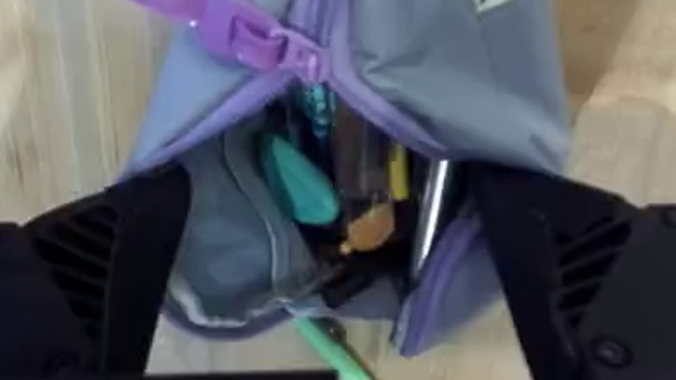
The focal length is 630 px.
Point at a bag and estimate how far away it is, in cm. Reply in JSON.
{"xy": [371, 0], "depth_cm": 17.6}
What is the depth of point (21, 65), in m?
0.307
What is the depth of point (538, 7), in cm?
18.5
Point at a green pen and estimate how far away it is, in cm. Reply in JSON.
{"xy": [328, 347], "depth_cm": 32.1}
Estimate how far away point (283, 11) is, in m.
0.173
